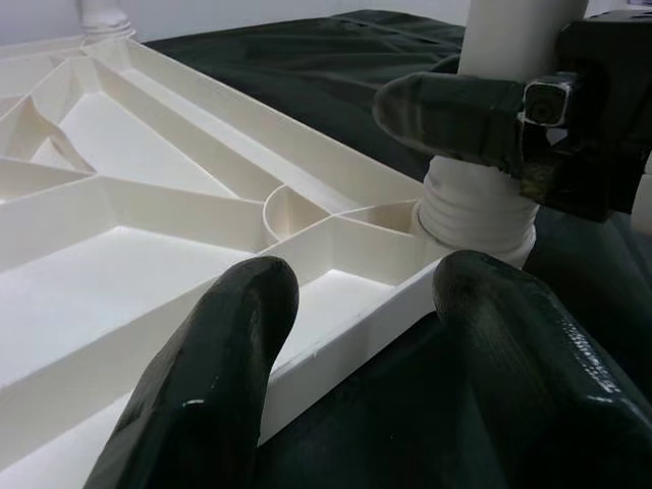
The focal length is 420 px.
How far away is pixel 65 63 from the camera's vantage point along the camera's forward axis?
0.336 metres

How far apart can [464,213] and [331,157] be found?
0.095m

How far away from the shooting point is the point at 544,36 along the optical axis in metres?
0.121

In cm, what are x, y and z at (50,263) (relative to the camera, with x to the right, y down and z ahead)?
(-12.2, 0.9, 18.1)

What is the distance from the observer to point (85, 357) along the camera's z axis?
0.417 ft

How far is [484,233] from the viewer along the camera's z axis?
0.154 metres

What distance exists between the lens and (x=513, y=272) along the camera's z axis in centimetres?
8.0

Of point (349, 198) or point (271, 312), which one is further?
point (349, 198)

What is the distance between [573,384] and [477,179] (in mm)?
99

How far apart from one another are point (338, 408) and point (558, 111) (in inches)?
4.19

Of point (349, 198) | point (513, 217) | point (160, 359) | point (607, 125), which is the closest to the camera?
point (160, 359)

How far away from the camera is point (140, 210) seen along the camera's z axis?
197mm

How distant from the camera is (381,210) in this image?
0.185 meters

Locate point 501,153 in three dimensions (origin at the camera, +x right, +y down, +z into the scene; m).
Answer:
(0.050, -0.026, 0.121)

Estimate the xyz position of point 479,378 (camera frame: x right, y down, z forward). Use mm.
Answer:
(27, 24, 75)

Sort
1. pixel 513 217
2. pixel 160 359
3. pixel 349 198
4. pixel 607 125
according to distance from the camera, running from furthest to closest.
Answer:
pixel 349 198 → pixel 513 217 → pixel 607 125 → pixel 160 359

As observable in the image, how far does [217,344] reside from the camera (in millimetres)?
63

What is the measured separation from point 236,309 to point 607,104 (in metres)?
0.107

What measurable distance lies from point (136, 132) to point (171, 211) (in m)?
0.127

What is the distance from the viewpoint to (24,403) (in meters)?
0.111

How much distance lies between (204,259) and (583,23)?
0.161 meters

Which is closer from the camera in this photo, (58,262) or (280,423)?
(280,423)

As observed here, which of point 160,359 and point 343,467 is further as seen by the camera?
point 343,467
